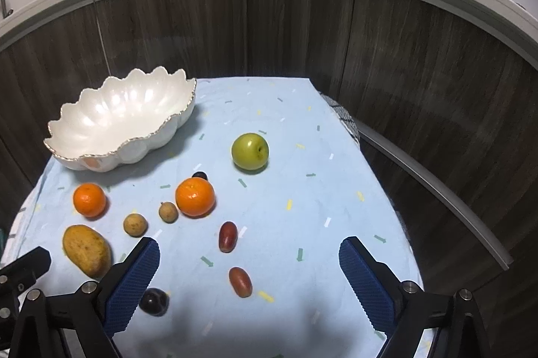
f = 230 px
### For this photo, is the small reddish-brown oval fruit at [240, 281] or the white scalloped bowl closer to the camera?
The small reddish-brown oval fruit is closest.

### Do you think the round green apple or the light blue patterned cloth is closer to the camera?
The light blue patterned cloth is nearer the lens.

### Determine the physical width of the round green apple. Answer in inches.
I'd say 1.9 inches.

